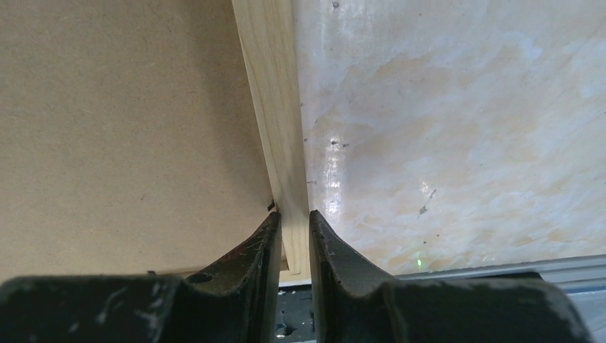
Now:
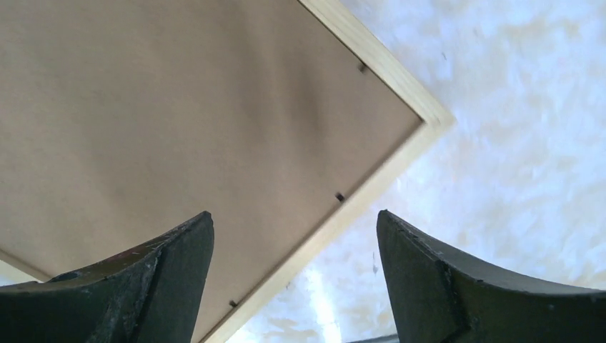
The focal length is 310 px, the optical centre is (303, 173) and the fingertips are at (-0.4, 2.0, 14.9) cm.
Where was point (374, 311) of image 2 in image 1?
[390, 254]
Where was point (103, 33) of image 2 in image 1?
out of view
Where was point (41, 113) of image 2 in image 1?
out of view
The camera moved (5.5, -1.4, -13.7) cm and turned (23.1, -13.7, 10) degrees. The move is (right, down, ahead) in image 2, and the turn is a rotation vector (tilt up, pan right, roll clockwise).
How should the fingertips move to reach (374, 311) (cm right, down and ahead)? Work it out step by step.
In image 1: (390, 254)
Lens distortion: small
Without the rotation = (390, 254) rotated by (-23.1, 13.7, -10) degrees = (542, 403)
Shift in x = 542 - 374 = 168 px
Pixels from centre = 542 - 303 = 239 px
Depth = (focal length · move right - pixels from centre · move ahead) / shift = (310 · 5.5 - 239 · (-13.7)) / 168 = (1705 - (-3274.3)) / 168 = 4979.3 / 168 = 29.6 cm
Right of the camera = (x - centre x) · depth / focal length = (374 - 303) · 29.6 / 310 = 6.8 cm
Down from the camera = (y - centre y) · depth / focal length = (311 - 173) · 29.6 / 310 = 13.2 cm
Offset = (right, down, depth) - fingertips = (6.8, 13.2, 29.6) - (-0.4, 2.0, 14.9) = (7.2, 11.2, 14.7) cm
Would the fingertips close on that exact spot? no
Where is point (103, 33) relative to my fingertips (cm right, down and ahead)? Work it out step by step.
In image 1: out of view, so can't triangulate
Depth ≈ 20.4 cm
Right of the camera ≈ -13.4 cm
Down from the camera ≈ -9.4 cm
Offset = (right, down, depth) - fingertips = (-13.4, -9.4, 20.4) - (-0.4, 2.0, 14.9) = (-13.0, -11.4, 5.5) cm
Would the fingertips close on that exact spot? no
